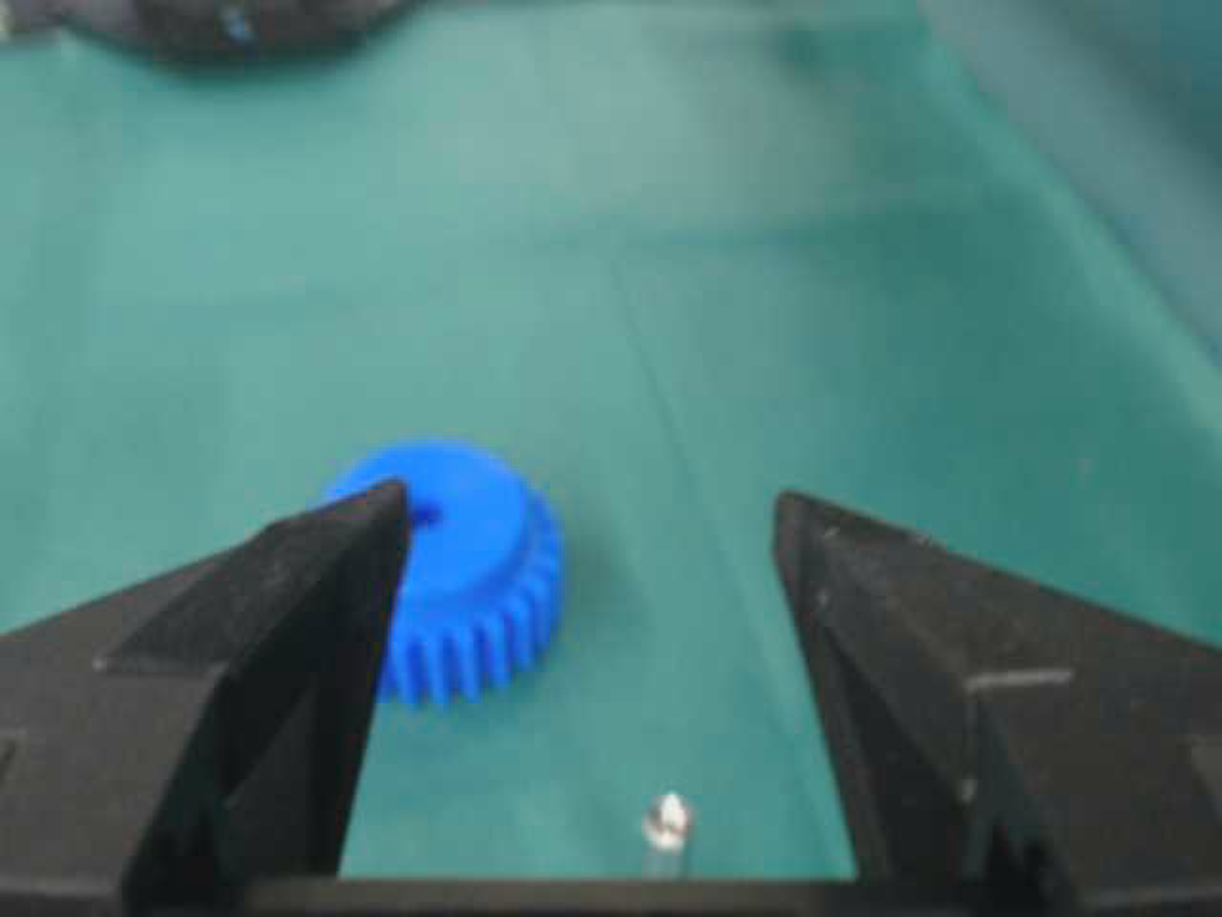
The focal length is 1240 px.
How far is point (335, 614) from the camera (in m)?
0.125
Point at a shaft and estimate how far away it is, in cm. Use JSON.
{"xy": [667, 820], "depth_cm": 29.2}
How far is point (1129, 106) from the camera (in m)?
0.566
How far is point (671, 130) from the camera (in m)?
0.596
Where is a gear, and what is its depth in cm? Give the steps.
Position in the image: (461, 566)
Endpoints: (424, 442), (491, 687)
Size in pixels = √((491 - 424)² + (687 - 442)²) = 254 px
Real size ≈ 7.8 cm
Distance from the camera = focal length × real size / size in pixels = 1240 × 7.8 / 254 = 38.1 cm
